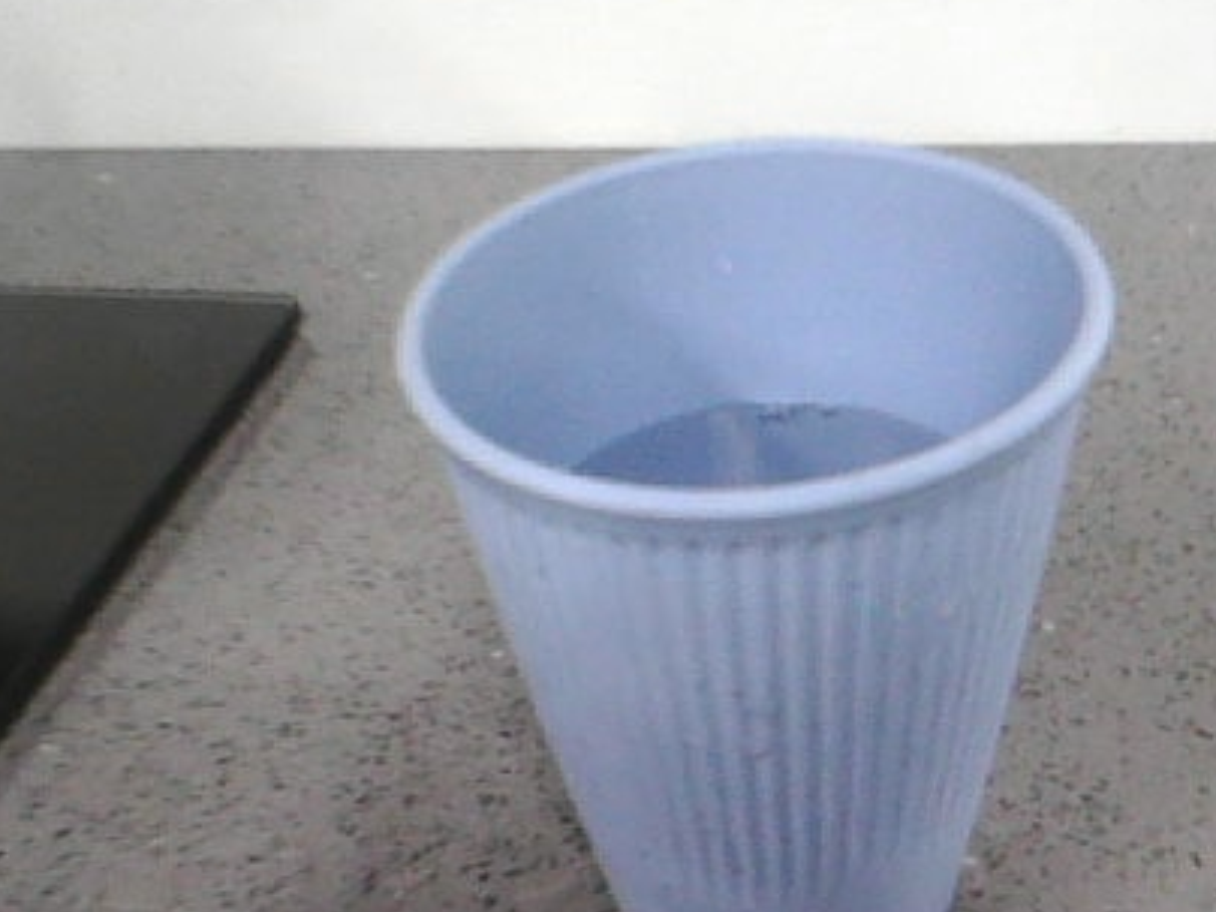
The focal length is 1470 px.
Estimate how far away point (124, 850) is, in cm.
26.1
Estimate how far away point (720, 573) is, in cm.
14.6
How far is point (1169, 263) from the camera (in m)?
0.371
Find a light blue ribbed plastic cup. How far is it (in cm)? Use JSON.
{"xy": [769, 669], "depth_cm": 15.6}
